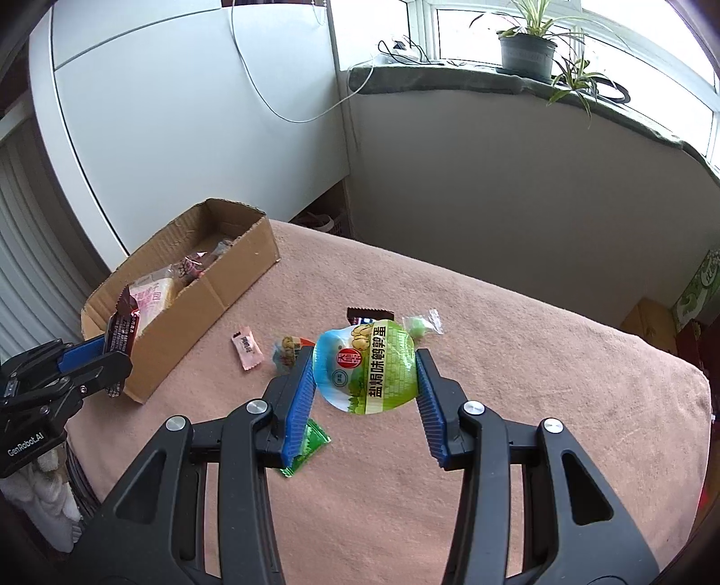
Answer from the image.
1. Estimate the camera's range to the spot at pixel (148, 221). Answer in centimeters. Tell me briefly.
33.9cm.
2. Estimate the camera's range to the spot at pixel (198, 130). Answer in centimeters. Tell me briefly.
35.7cm.
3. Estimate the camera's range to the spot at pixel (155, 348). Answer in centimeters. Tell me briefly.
20.6cm.
